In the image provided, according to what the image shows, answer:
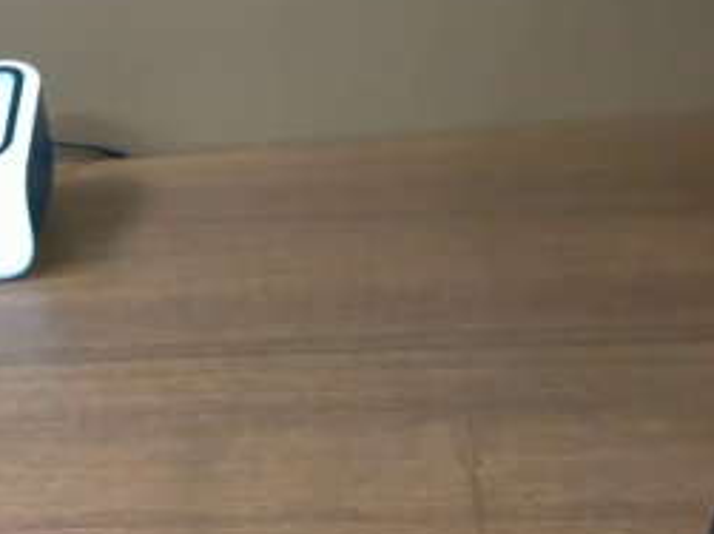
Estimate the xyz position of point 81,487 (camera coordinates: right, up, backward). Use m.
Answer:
(-0.108, -0.086, -0.357)

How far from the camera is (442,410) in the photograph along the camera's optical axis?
15.35 inches

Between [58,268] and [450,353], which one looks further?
[58,268]

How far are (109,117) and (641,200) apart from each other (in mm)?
341

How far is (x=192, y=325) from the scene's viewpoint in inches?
17.63

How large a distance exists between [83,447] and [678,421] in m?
0.237

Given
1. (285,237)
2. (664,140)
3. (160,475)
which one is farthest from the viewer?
(664,140)

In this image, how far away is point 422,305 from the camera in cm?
45.6

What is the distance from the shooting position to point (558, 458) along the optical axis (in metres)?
0.365

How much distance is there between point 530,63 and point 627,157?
0.089 metres

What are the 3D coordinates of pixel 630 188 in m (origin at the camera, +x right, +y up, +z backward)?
(0.156, 0.046, -0.549)

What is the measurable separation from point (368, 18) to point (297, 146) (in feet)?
0.321

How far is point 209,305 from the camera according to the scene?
1.516ft

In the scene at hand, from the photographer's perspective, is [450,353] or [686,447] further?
[450,353]

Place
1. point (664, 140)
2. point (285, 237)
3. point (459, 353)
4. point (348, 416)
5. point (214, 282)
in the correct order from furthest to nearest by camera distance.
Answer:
point (664, 140) > point (285, 237) > point (214, 282) > point (459, 353) > point (348, 416)

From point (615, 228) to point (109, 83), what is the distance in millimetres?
331

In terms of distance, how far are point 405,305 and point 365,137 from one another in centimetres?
20.7

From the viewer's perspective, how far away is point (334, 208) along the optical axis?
0.543 m

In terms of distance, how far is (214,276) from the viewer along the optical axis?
0.486 meters

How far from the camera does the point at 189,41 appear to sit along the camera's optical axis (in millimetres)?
586

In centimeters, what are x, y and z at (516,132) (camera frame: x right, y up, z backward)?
(10.5, 9.1, -62.8)

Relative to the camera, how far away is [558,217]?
52.6cm

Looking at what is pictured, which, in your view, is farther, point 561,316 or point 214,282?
point 214,282
